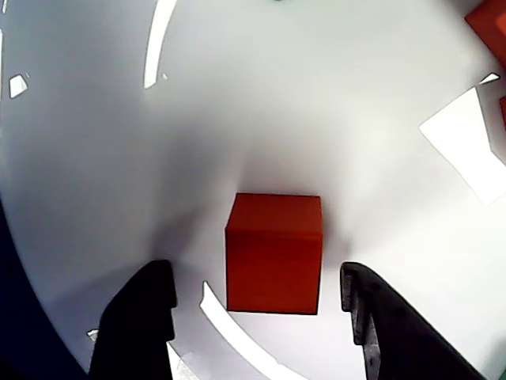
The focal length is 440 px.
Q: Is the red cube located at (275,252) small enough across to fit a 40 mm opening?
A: yes
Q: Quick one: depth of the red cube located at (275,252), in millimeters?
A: Close to 89 mm.
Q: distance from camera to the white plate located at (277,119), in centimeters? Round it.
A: Roughly 10 cm from the viewpoint.
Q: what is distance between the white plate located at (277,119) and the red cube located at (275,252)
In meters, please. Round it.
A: Estimated: 0.03 m.
